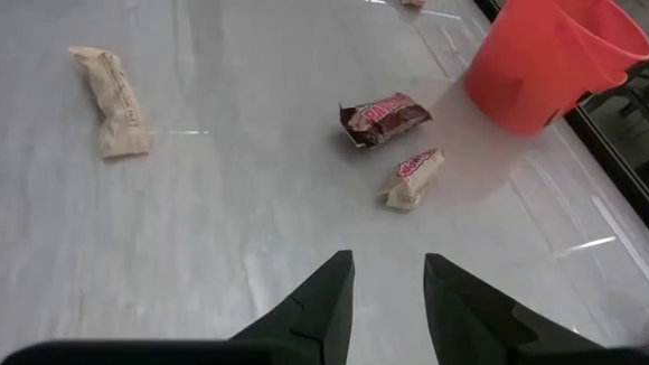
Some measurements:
Does the brown-red candy surpass 50 mm in width? True or false? Answer: False
Compute the depth of the brown-red candy in camera coordinates. (in mm) Answer: 273
